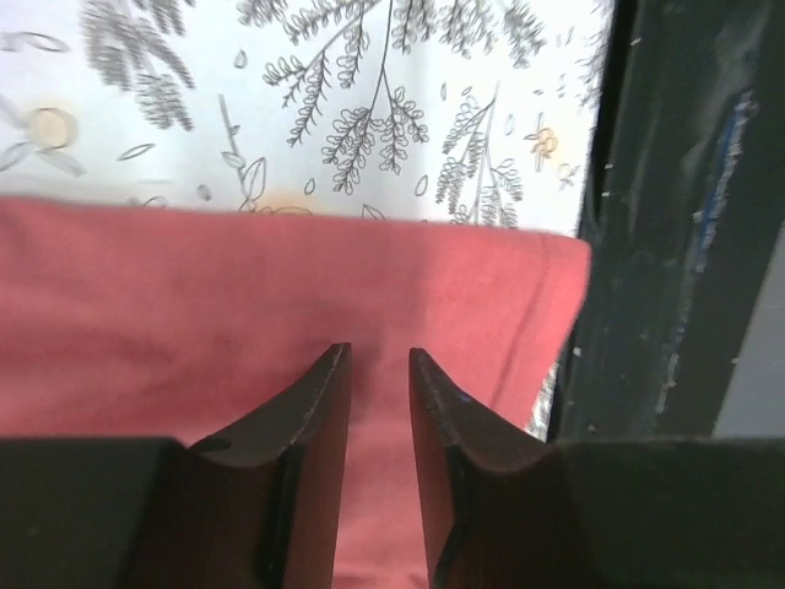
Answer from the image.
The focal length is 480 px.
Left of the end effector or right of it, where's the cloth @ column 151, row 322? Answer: left
